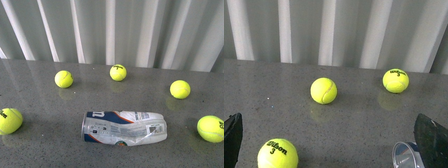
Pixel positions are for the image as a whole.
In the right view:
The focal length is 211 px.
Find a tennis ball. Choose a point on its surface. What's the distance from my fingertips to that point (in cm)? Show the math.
Where the fingertips would meet: at (325, 122), depth ≈ 10.2 cm
Tennis ball: at (277, 159), depth ≈ 32.9 cm
Forward = object depth - fingertip depth = 32.9 - 10.2 = 22.7 cm
Right of the fingertips ≈ -5.6 cm
Down from the fingertips ≈ 10.6 cm
Total distance = sqrt(forward^2 + right^2 + down^2) = sqrt(22.7^2 + (-5.6)^2 + 10.6^2) = 25.7 cm
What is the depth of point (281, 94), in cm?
56.8
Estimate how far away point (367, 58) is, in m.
0.712
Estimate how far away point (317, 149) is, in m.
0.418
